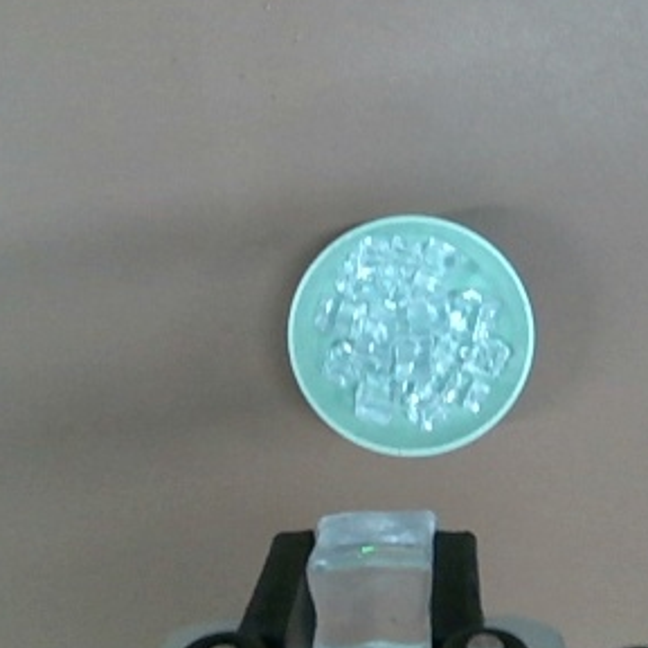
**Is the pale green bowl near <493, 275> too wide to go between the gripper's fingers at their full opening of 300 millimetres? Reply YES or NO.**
NO

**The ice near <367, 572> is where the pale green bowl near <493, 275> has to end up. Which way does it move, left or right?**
left

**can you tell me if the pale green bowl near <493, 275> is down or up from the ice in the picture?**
up

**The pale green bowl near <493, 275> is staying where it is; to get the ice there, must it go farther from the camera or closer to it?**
farther

